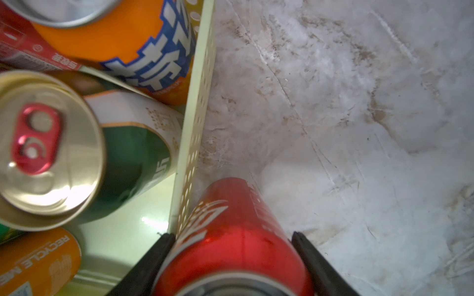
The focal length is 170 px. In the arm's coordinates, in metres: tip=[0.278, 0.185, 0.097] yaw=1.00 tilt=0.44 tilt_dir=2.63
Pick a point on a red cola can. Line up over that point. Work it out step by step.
Red cola can: at (262, 269)
Where the gripper would land: (236, 195)
Error right in the picture ≈ 0.010 m
Error up in the picture ≈ 0.015 m (measured parallel to the ground, though from here the point appears below the landing spot)
Picture right, in the arm's axes = (cos(yaw), sin(yaw)) = (cos(1.00), sin(1.00)) = (0.540, 0.841)
Picture up, in the arm's axes = (-sin(yaw), cos(yaw)) = (-0.841, 0.540)
Move = error right × picture right + error up × picture up = 0.010 × (0.540, 0.841) + 0.015 × (-0.841, 0.540) = (-0.007, 0.017) m
Goal = tip + move = (0.278, 0.185) + (-0.007, 0.017) = (0.271, 0.202) m
Length of the move = √((-0.007)² + 0.017²) = 0.018 m
Already lined up (within 0.02 m)? 0.018 < 0.02, so yes
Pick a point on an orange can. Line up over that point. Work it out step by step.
Orange can: at (40, 259)
Where the gripper would land: (236, 195)
Error right in the picture ≈ -0.167 m
Error up in the picture ≈ -0.042 m
Picture right, in the arm's axes = (cos(yaw), sin(yaw)) = (cos(1.00), sin(1.00)) = (0.540, 0.841)
Picture up, in the arm's axes = (-sin(yaw), cos(yaw)) = (-0.841, 0.540)
Move = error right × picture right + error up × picture up = -0.167 × (0.540, 0.841) + (-0.042) × (-0.841, 0.540) = (-0.055, -0.163) m
Goal = tip + move = (0.278, 0.185) + (-0.055, -0.163) = (0.223, 0.022) m
Length of the move = √((-0.055)² + (-0.163)²) = 0.172 m
Already lined up (within 0.02 m)? 0.172 ≥ 0.02, so no
